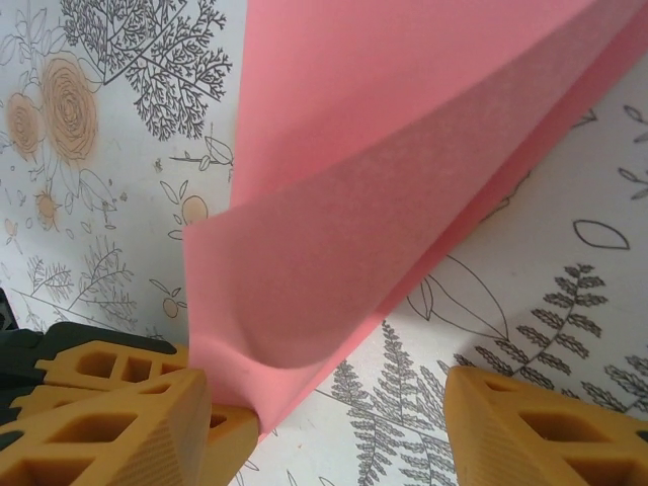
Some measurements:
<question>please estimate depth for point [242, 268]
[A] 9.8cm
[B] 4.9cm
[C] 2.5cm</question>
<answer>A</answer>
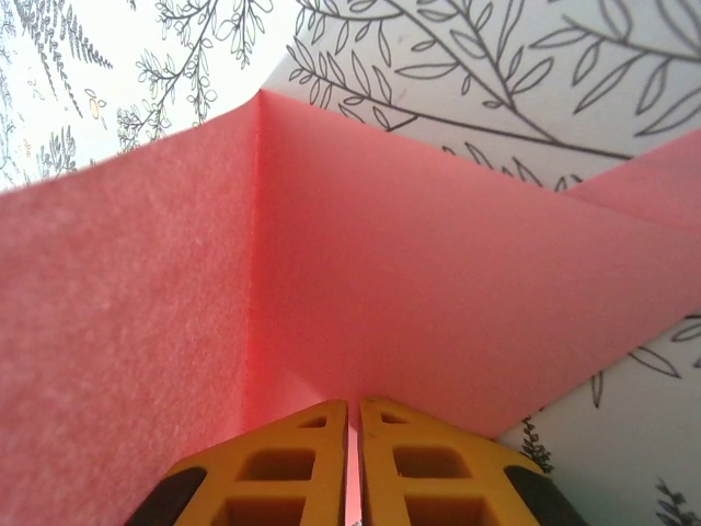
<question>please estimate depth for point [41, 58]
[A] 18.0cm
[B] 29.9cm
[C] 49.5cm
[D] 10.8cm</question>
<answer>A</answer>
